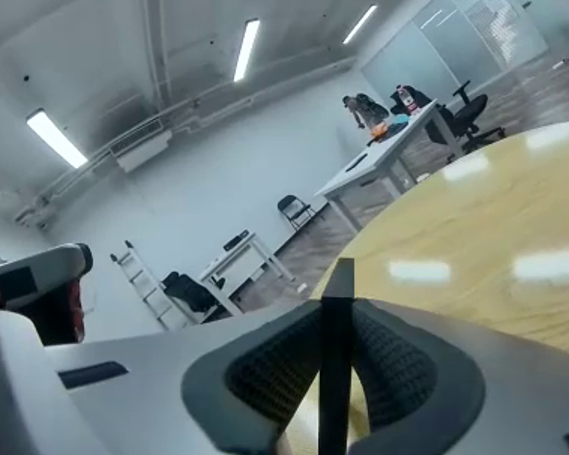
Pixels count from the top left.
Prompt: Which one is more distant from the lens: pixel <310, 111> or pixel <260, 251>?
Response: Pixel <310, 111>.

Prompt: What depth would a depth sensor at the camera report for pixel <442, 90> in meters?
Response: Around 4.01 m.

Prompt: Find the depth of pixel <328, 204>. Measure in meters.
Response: Around 5.03 m.

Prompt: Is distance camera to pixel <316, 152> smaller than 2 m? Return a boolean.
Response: False

